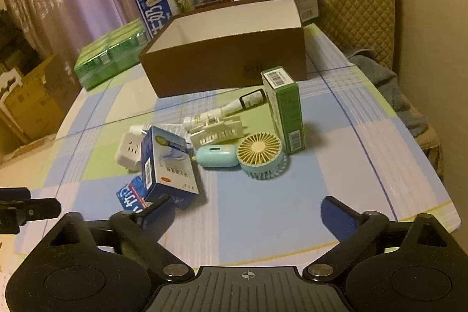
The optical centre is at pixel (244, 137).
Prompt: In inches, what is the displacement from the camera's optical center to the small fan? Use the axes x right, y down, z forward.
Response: (0.7, 0.7, 13.1)

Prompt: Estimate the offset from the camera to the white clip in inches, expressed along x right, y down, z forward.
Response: (-2.0, -0.5, 15.5)

